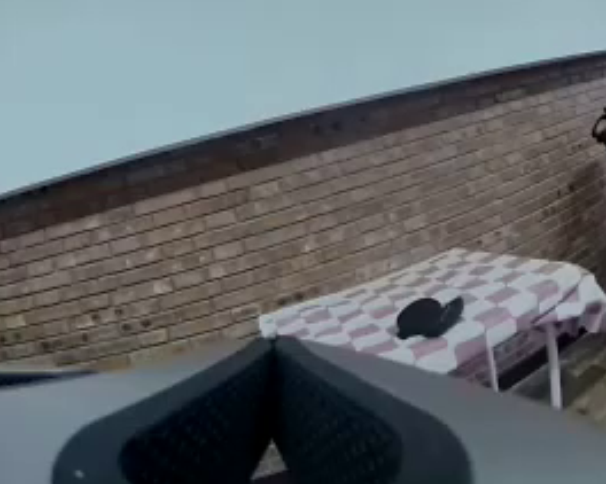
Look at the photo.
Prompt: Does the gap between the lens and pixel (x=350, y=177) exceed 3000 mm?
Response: No.

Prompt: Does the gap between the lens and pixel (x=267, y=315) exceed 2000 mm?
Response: No.

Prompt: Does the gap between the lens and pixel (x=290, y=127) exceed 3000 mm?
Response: No.

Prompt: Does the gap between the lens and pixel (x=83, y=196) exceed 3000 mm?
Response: No.

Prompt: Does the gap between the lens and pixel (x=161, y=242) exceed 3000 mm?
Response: No.

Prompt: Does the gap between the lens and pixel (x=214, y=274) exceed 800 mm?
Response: Yes.

